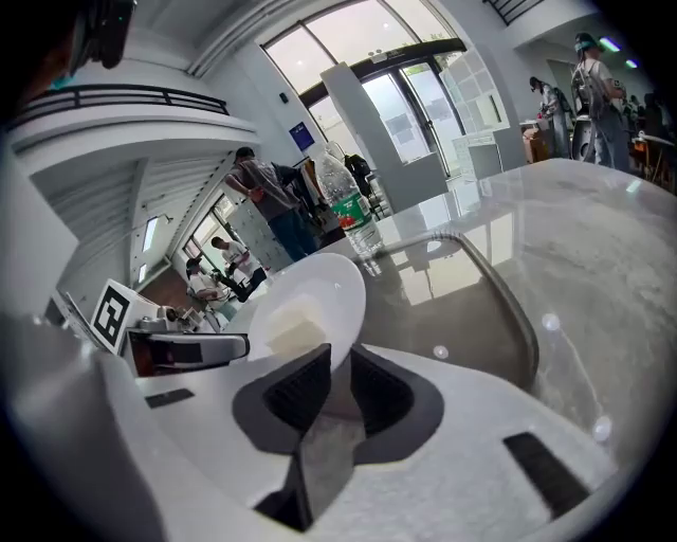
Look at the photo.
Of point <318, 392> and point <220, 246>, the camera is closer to point <318, 392>.
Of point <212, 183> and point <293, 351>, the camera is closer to point <293, 351>.
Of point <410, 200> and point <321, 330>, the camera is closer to point <321, 330>.
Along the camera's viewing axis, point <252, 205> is 2.69 m out.
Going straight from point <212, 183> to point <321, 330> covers 4.32 m.
